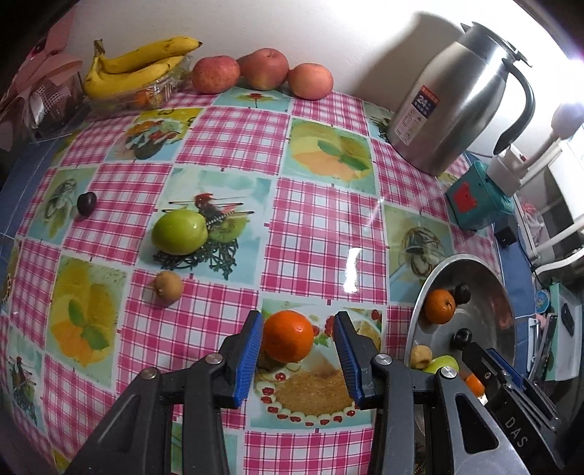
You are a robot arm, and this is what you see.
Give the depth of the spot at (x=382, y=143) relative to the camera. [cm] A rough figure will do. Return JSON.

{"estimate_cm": 30}

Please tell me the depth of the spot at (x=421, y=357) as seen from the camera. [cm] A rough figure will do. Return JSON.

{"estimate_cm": 17}

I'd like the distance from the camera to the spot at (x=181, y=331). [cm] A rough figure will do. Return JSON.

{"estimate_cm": 16}

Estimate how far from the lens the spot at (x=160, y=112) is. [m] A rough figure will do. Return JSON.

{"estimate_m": 0.24}

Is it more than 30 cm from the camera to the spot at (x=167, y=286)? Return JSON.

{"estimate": false}

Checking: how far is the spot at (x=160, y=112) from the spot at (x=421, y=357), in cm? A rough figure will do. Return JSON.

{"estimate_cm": 45}

